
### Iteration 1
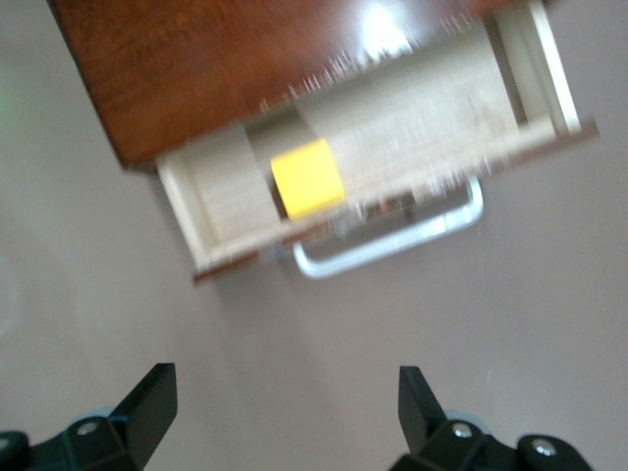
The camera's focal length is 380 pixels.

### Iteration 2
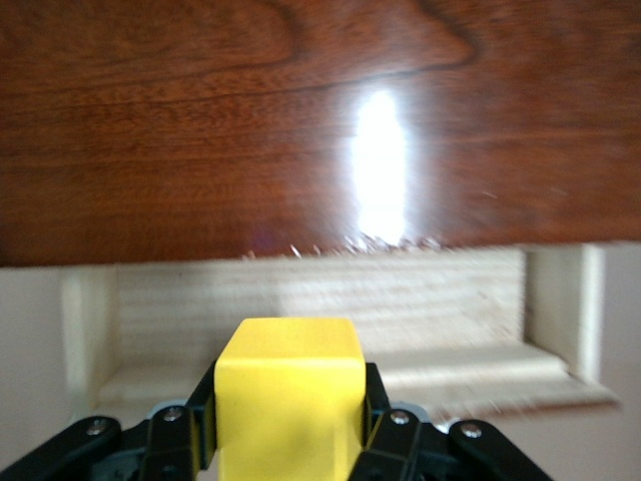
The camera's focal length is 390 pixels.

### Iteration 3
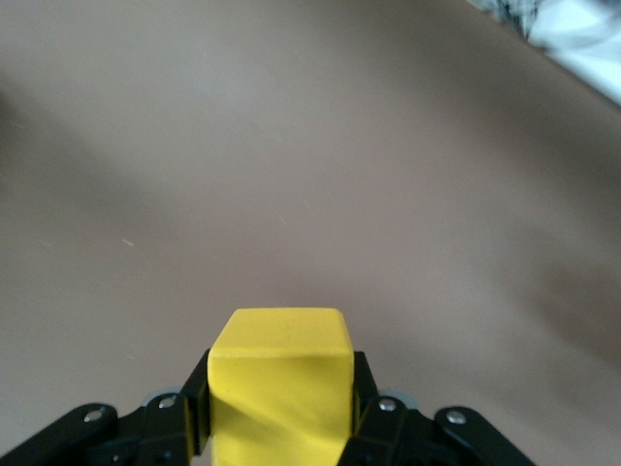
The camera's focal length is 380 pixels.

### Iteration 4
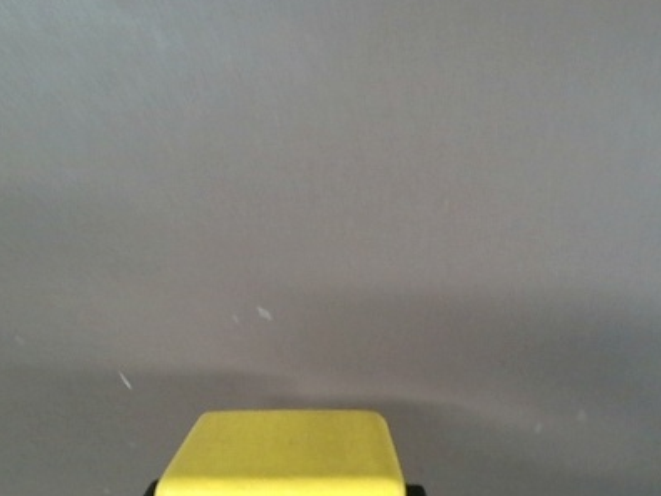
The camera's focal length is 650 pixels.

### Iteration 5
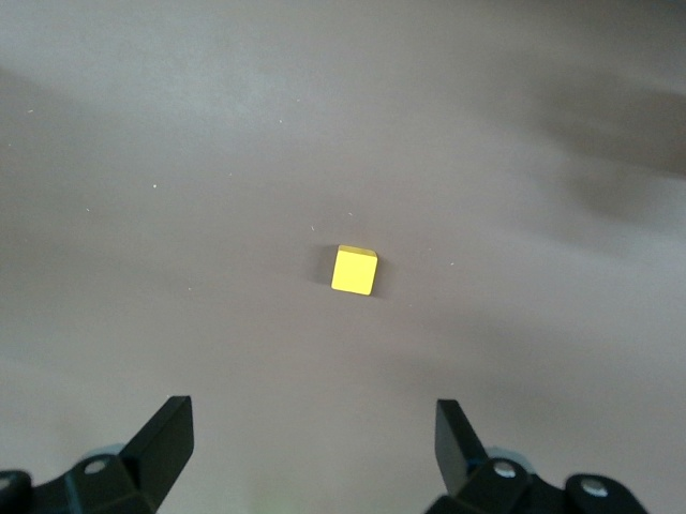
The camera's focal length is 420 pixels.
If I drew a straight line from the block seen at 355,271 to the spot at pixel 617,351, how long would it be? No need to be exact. 380 millimetres
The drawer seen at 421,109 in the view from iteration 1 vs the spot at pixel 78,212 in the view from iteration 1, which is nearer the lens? The drawer seen at 421,109 in the view from iteration 1
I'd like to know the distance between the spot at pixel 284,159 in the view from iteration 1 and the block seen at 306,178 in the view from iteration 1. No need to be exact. 23 millimetres
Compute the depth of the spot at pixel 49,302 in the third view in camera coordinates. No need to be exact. 462 millimetres
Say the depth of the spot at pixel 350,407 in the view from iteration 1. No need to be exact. 499 millimetres
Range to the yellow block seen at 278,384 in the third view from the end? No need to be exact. 129 millimetres
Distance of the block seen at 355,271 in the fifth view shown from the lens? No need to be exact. 518 millimetres
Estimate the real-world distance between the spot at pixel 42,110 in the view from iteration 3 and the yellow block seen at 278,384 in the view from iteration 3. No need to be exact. 472 millimetres
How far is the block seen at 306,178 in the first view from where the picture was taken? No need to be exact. 304 millimetres
